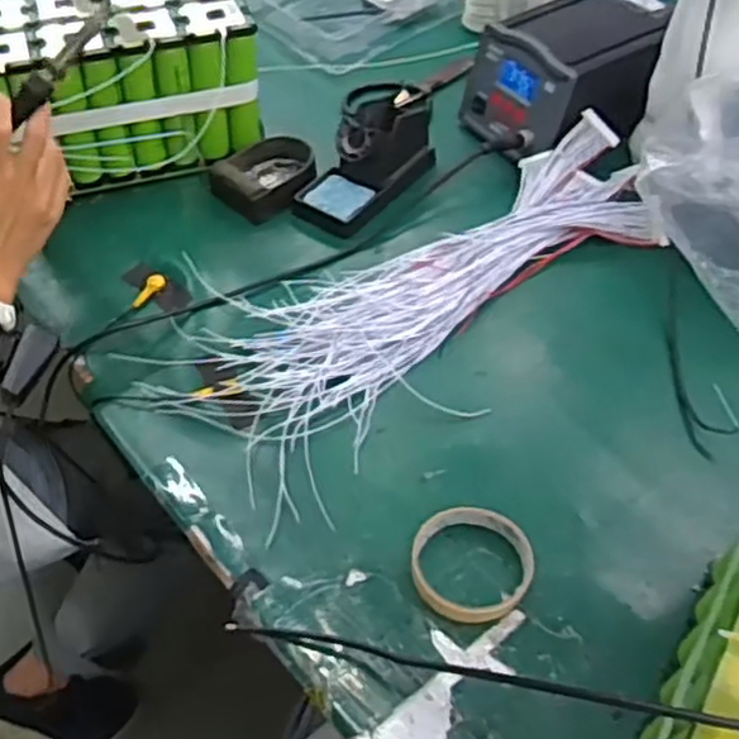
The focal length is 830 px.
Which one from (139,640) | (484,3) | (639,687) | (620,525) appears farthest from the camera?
(139,640)

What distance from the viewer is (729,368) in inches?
27.61

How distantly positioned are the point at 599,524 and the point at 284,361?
0.905ft

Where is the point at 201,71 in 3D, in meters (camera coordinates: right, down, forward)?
(-0.160, -0.282, 0.800)

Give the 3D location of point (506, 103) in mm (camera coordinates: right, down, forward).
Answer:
(134, -263, 863)

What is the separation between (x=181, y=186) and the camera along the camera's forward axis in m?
0.882

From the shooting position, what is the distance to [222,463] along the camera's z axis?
0.642 m

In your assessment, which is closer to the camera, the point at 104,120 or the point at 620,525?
the point at 620,525

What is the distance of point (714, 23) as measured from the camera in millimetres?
709

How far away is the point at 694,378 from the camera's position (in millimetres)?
702

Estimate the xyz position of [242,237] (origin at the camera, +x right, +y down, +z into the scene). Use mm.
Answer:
(-125, -128, 814)

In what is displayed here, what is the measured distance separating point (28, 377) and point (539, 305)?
45.0 centimetres

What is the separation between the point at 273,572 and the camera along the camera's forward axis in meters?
0.588

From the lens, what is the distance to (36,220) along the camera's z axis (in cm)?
67.7

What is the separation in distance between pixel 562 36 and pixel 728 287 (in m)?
0.285

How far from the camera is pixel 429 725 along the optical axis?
52.6 centimetres

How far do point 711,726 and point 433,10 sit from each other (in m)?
0.879

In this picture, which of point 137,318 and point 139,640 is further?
point 139,640

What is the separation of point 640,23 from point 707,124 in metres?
0.156

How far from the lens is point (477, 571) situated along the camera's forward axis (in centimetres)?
59.3

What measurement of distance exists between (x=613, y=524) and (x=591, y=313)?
0.704 ft

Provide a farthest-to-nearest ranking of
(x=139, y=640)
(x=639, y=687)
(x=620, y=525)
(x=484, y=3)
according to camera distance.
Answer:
1. (x=139, y=640)
2. (x=484, y=3)
3. (x=620, y=525)
4. (x=639, y=687)

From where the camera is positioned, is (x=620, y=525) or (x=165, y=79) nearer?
(x=620, y=525)
